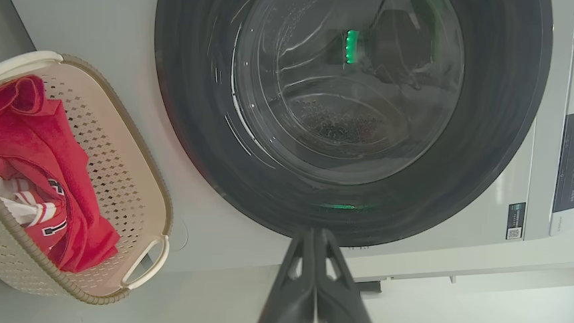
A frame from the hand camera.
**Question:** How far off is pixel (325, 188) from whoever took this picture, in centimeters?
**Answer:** 48.9 cm

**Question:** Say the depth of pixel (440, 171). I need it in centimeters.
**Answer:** 43.0 cm

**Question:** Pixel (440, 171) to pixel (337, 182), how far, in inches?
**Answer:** 5.7 in

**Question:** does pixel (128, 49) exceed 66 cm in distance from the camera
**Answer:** no

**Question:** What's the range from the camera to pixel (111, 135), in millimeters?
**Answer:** 499 mm

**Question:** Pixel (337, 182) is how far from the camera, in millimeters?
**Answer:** 487 mm

